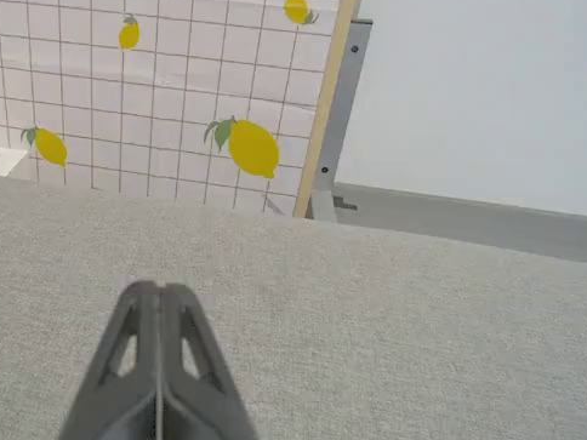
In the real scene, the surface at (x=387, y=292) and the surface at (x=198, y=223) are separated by 13.6 cm, point to point.
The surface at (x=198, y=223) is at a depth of 43.3 cm.
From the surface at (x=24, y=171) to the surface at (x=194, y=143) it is 28.7 cm.
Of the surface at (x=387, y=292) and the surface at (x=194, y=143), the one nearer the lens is the surface at (x=387, y=292).
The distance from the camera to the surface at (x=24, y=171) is 92.6 cm.
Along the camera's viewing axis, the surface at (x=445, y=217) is 121.9 cm out.
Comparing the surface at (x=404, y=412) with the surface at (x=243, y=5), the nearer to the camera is the surface at (x=404, y=412).
